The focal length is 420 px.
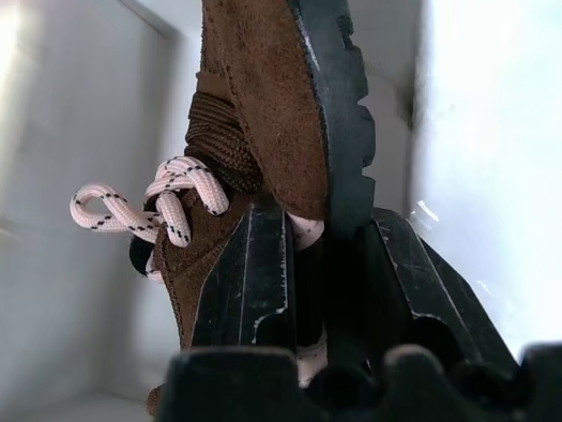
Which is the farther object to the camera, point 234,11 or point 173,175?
point 173,175

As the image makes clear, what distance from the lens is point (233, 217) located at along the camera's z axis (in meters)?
0.112

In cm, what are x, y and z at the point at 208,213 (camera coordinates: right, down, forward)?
(-2.0, 0.1, 11.6)

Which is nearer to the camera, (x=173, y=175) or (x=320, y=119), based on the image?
(x=320, y=119)

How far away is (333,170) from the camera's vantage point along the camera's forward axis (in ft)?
0.244

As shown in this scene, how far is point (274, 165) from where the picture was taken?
83 millimetres

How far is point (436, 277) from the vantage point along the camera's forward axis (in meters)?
0.069

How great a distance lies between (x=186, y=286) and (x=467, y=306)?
0.076 m

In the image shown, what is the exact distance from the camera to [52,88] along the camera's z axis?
0.816 ft

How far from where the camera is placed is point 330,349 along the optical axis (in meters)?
0.087

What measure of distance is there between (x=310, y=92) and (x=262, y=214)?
0.98 inches

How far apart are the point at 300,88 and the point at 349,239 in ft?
0.095

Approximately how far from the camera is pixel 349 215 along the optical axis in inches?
3.06

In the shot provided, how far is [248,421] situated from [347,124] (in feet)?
0.160

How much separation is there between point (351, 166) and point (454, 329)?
32mm

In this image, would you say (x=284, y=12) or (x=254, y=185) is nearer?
(x=284, y=12)

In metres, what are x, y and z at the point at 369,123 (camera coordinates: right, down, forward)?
(0.016, -0.016, 0.076)

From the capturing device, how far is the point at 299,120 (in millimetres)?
75

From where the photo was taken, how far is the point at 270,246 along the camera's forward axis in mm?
72

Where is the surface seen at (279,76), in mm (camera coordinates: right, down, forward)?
(0, -25, 76)

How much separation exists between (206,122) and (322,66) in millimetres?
55
